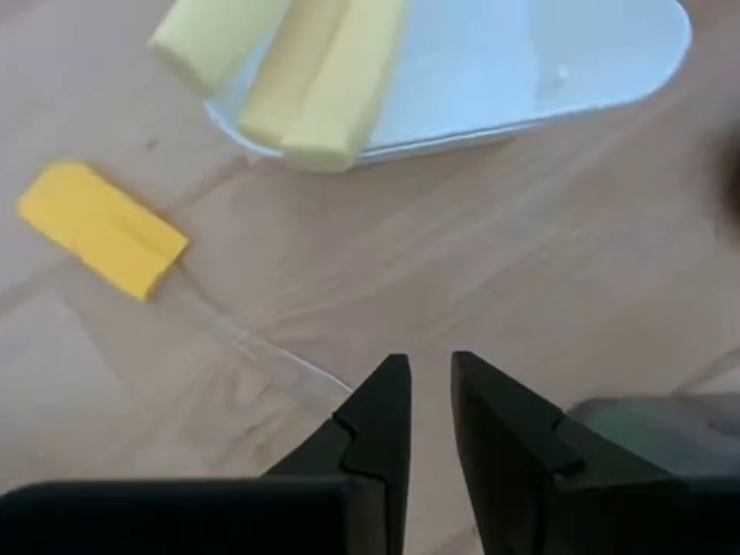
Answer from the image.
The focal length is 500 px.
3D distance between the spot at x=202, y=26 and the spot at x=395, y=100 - 10.5 cm.
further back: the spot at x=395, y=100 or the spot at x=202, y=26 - The spot at x=395, y=100.
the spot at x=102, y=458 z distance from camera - 20.6 cm.
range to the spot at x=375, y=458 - 6.2 cm.
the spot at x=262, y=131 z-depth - 12.3 cm.
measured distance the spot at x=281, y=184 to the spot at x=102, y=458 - 13.6 cm.
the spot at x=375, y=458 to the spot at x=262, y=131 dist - 8.9 cm.
